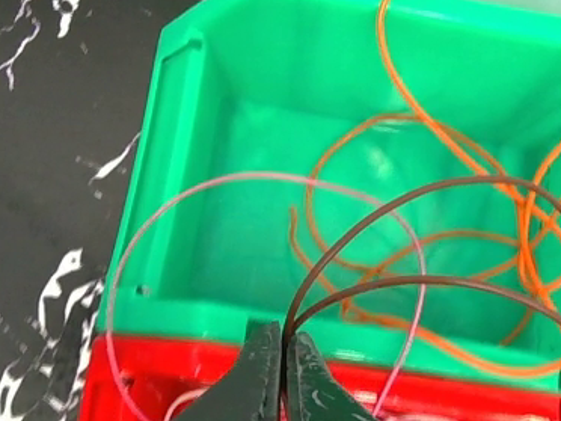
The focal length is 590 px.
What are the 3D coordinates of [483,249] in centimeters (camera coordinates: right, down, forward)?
(8.7, 1.7, 24.8)

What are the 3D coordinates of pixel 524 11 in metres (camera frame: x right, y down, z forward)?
(0.081, -0.066, 0.198)

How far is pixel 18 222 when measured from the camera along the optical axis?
24.4 centimetres

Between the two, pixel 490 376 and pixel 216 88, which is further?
pixel 216 88

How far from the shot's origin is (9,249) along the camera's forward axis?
0.240 m

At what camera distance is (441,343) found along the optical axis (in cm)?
15.7

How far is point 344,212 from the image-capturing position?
0.825 ft

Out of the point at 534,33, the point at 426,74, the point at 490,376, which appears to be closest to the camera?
the point at 490,376

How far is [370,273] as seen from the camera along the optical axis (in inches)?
9.44

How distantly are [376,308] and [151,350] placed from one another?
0.097 meters

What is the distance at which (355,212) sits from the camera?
0.251 m

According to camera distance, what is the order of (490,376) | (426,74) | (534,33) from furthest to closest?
(426,74) → (534,33) → (490,376)

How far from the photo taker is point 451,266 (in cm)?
24.5

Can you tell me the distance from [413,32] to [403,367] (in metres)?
0.114

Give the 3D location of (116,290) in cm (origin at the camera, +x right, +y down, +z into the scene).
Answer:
(-5.5, 2.7, 19.6)

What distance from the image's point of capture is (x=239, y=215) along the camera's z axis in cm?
24.8

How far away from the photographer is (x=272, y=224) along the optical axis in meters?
0.248

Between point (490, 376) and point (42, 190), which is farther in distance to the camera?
point (42, 190)

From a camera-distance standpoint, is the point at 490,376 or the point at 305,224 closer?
the point at 490,376

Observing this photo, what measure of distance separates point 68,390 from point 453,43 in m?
0.191

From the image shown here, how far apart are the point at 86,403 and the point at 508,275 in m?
0.174

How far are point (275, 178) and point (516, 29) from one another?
0.355 ft

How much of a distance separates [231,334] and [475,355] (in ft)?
0.223
